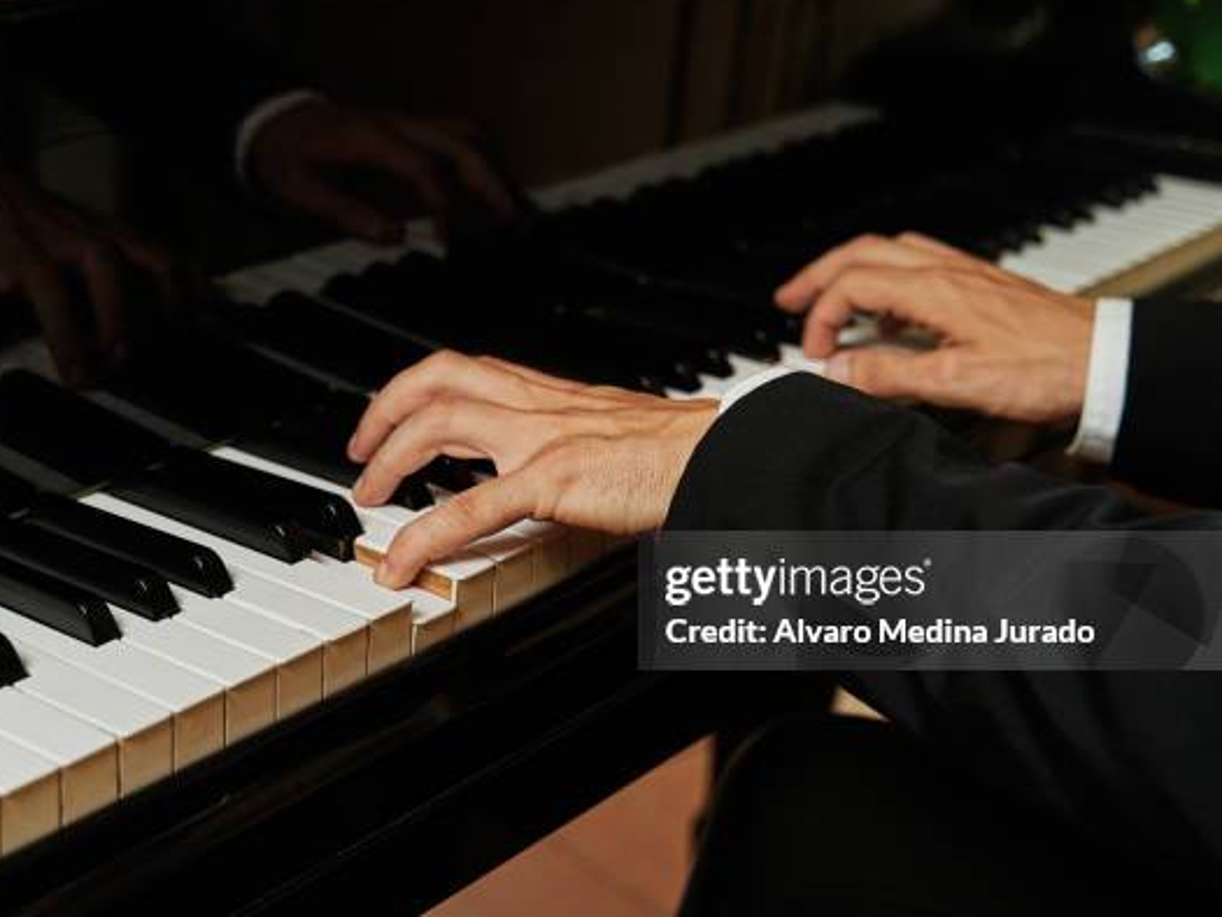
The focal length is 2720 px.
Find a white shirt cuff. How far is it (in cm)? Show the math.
Location: (1104, 380)
Edges: (1092, 459), (1118, 301)
Size in pixels = sqrt((1118 - 1092)^2 + (459 - 301)^2) = 160 px
Actual size ≈ 7.6 cm
Distance = focal length * actual size / size in pixels = 2720 * 7.6 / 160 = 129.2 cm
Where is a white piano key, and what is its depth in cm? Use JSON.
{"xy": [105, 669], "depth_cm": 94.4}
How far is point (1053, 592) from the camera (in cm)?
96.7
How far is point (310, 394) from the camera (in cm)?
115.9
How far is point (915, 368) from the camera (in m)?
1.246
